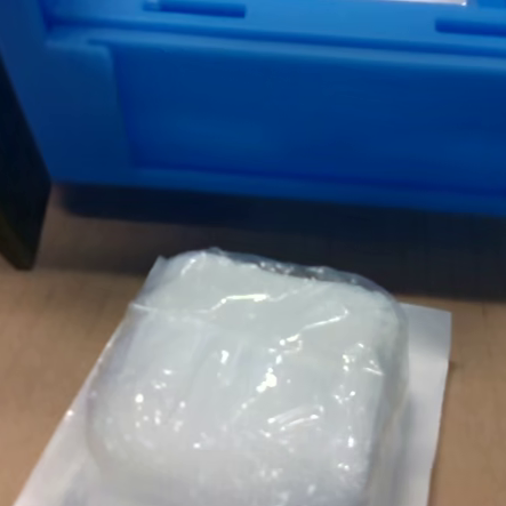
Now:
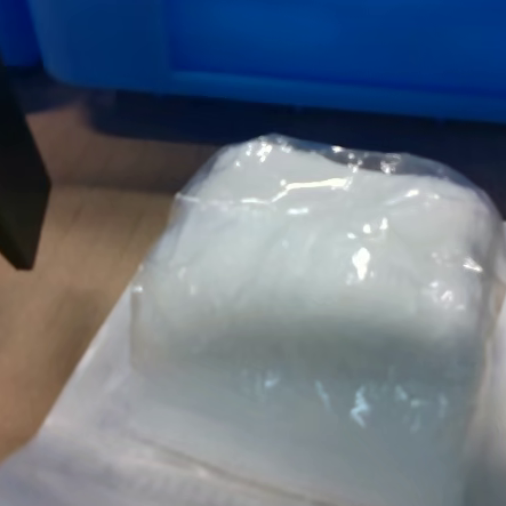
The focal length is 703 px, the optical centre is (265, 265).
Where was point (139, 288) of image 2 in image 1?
[94, 394]
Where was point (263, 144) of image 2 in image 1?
[205, 257]
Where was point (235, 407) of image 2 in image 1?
[174, 498]
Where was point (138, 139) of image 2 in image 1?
[105, 220]
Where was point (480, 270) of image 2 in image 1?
[380, 373]
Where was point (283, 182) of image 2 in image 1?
[220, 294]
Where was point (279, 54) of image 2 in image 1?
[225, 156]
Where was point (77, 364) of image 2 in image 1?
[46, 446]
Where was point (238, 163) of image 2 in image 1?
[183, 274]
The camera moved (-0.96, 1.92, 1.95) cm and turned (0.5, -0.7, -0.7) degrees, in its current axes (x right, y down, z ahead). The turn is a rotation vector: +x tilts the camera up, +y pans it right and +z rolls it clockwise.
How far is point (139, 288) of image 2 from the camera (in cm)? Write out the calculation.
In image 1: (94, 394)
Lens distortion: small
Without the rotation = (94, 394) rotated by (-0.5, 0.7, 0.7) degrees = (101, 398)
Parallax in y = 398 - 288 = 110 px
Pixels from centre = 398 - 265 = 133 px
Depth = (focal length * move down - pixels from centre * move ahead) / parallax = (703 * 1.92 - 133 * 1.95) / 110 = (1349.76 - 259.35) / 110 = 1090.41 / 110 = 9.9 cm
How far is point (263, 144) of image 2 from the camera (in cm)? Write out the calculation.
In image 1: (205, 257)
Lens distortion: small
Without the rotation = (205, 257) rotated by (-0.5, 0.7, 0.7) degrees = (214, 262)
Parallax in y = 262 - 144 = 118 px
Pixels from centre = 262 - 265 = -3 px
Depth = (focal length * move down - pixels from centre * move ahead) / parallax = (703 * 1.92 - (-3) * 1.95) / 118 = (1349.76 - (-5.85)) / 118 = 1355.61 / 118 = 11.5 cm
